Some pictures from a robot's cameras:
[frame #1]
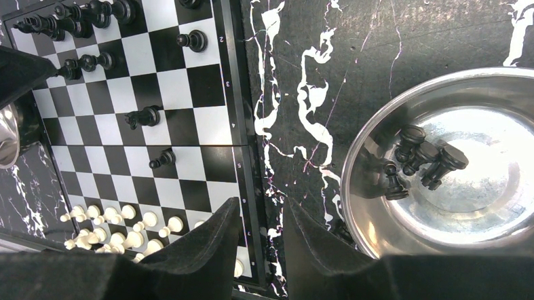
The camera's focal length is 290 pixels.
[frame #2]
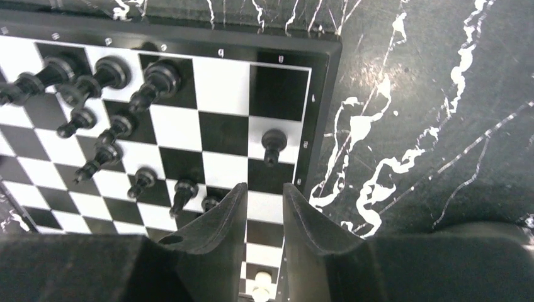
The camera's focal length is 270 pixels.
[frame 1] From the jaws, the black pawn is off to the right as seen in the photo.
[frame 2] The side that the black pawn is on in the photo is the left.
